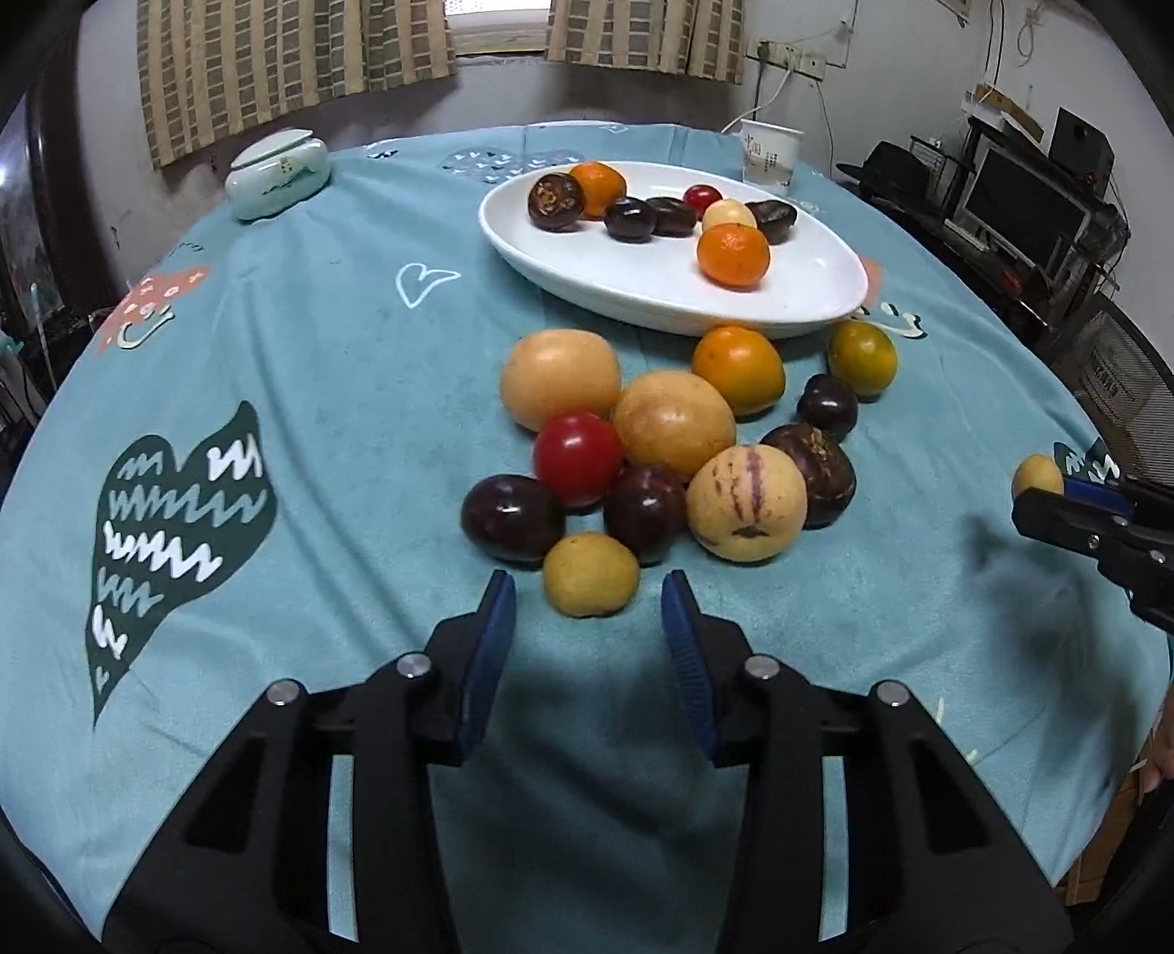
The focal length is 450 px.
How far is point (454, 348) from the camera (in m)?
0.21
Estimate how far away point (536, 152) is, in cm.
44.3
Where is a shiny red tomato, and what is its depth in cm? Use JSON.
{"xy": [578, 459], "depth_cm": 14.3}
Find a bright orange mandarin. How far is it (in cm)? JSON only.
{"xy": [732, 254], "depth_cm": 23.0}
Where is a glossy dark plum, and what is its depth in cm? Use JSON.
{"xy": [512, 519], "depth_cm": 13.0}
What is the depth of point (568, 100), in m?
0.85
